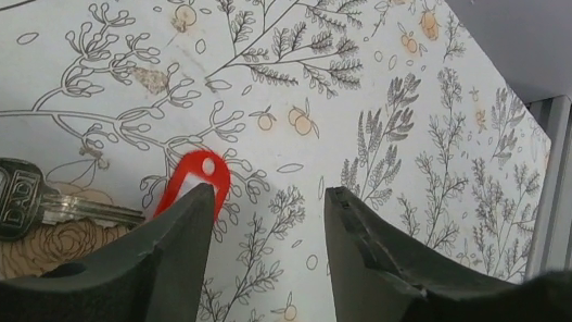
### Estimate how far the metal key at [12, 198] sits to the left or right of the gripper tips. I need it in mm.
77 mm left

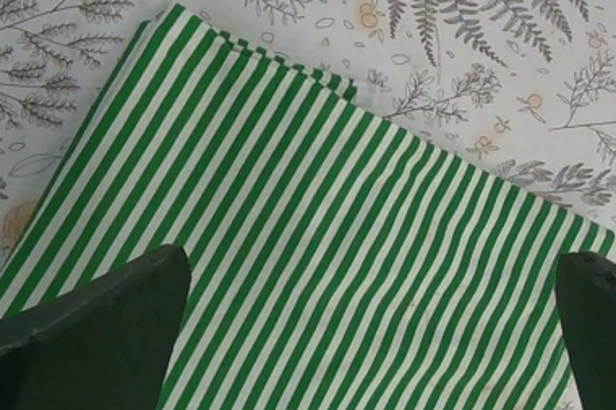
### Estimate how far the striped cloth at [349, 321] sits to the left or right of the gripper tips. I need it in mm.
14 mm left

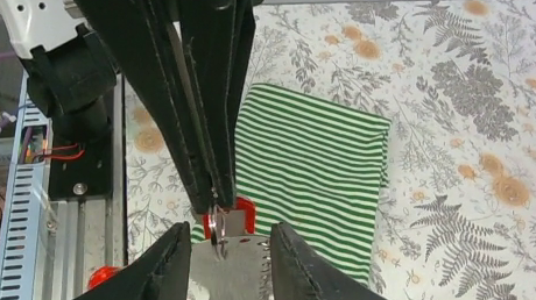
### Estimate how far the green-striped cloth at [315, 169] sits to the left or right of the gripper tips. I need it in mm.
97 mm right

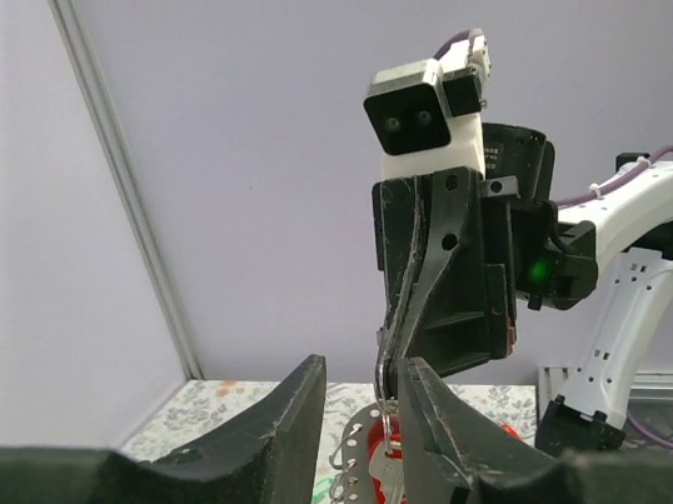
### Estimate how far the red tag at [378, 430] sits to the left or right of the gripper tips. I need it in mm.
6 mm right

